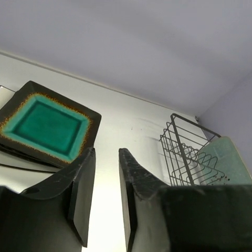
<question>How far off is point (x=80, y=82) from whoever took this picture? Reply in plain English.</question>
<answer>The camera is 71.5cm from point (x=80, y=82).</answer>
<question>What depth does the camera see point (x=227, y=74) at? Reply in plain English.</question>
<answer>About 92.0cm.</answer>
<question>If I drew a straight line from point (x=8, y=121) to point (x=80, y=82), how long would it be? Reply in plain English.</question>
<answer>36.3cm</answer>
<question>Which is the far one, point (x=91, y=233) or point (x=98, y=164)? Reply in plain English.</question>
<answer>Point (x=98, y=164) lies farther out.</answer>
